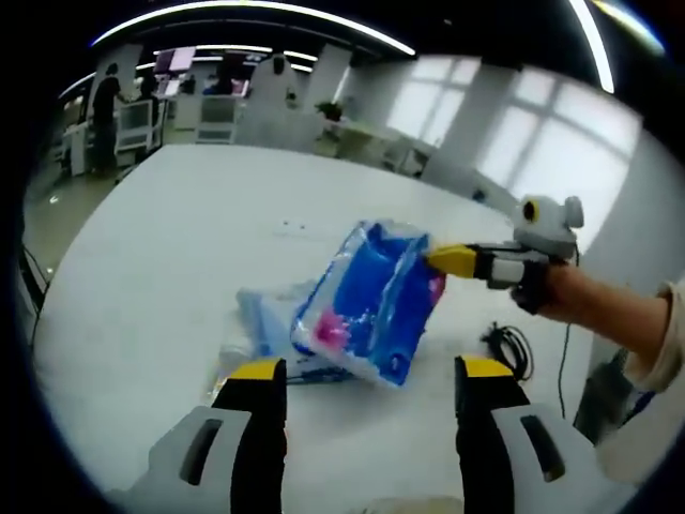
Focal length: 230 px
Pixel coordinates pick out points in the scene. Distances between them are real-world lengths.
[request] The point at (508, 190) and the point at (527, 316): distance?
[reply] They're about 220.2cm apart.
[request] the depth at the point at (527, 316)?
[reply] About 47.8cm from the camera.
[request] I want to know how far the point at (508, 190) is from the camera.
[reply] Roughly 207.5cm.
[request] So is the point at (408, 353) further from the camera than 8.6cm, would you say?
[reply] Yes
